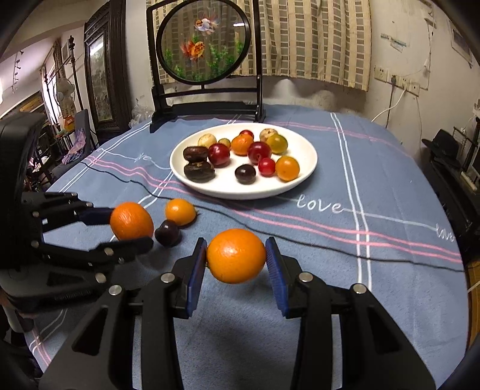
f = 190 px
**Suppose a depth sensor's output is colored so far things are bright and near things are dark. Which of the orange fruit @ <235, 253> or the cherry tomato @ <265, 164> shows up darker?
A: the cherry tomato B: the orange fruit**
B: the orange fruit

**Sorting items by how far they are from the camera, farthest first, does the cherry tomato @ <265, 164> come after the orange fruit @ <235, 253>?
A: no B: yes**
A: no

